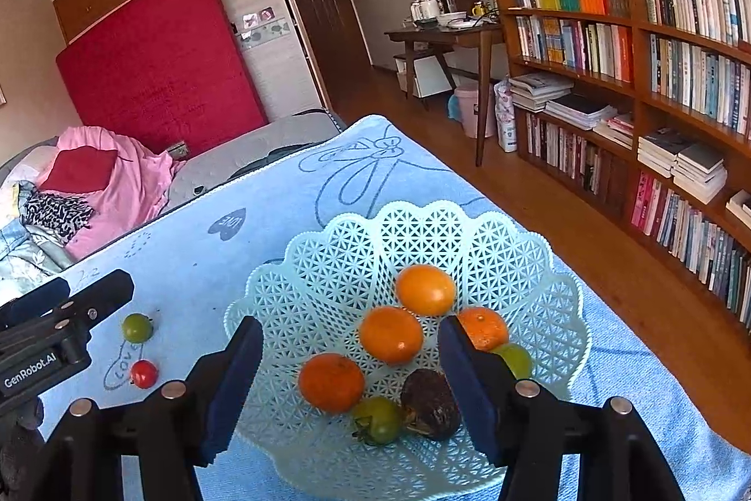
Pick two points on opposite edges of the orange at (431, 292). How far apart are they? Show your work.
True size ≈ 4.5 cm
Endpoints: (396, 280), (454, 300)
Size in the image = √((454 - 396)² + (300 - 280)²) = 61 px
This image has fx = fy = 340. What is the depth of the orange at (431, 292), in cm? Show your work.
Depth = focal length · true size / size in the image = 340 · 4.5 / 61 = 25.1 cm
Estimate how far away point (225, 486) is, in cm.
17.7
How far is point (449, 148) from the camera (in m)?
2.06
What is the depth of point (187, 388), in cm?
7.6
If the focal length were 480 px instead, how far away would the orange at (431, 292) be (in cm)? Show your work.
Depth = focal length · true size / size in the image = 480 · 4.5 / 61 = 35.4 cm
